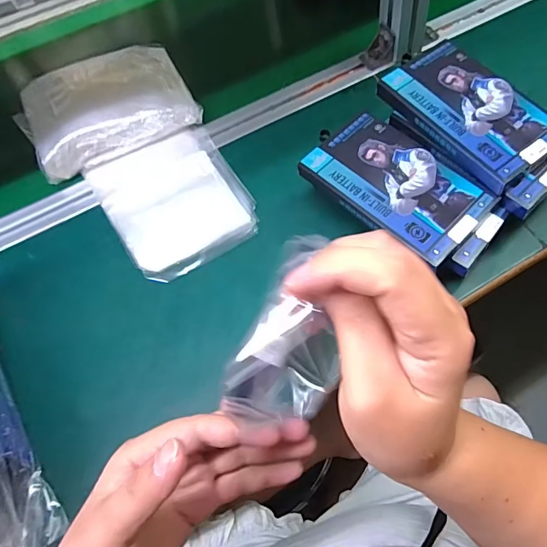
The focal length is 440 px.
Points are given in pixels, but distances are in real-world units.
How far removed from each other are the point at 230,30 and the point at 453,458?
866 millimetres

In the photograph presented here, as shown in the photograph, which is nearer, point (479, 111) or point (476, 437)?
point (476, 437)

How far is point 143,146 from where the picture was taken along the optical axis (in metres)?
0.52

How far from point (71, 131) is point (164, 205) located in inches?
4.76

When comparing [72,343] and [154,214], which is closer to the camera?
[72,343]

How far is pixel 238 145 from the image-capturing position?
52.1cm

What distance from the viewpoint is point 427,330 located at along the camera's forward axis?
15.5 centimetres

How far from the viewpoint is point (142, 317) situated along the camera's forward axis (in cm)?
42.9

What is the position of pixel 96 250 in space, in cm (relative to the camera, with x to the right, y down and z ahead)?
(-17.5, -2.2, 47.7)

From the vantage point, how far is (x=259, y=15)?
2.761 ft

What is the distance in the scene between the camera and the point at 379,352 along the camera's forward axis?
0.17 metres

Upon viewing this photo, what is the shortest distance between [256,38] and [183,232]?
22.48 inches

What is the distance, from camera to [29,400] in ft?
1.35

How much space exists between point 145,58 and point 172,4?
0.51 meters

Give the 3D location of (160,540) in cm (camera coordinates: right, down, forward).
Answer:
(-6.2, 15.0, 24.8)

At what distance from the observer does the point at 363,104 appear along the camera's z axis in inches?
20.66

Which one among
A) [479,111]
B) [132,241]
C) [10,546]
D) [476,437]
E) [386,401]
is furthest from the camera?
[132,241]

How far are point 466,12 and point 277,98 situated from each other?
287mm

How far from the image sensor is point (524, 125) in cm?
38.5

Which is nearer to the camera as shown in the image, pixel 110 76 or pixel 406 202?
pixel 406 202

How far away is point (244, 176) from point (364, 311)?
34.7cm

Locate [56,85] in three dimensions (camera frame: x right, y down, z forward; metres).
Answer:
(-0.236, -0.207, 0.541)

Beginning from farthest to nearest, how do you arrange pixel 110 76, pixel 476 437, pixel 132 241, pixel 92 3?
pixel 92 3, pixel 110 76, pixel 132 241, pixel 476 437
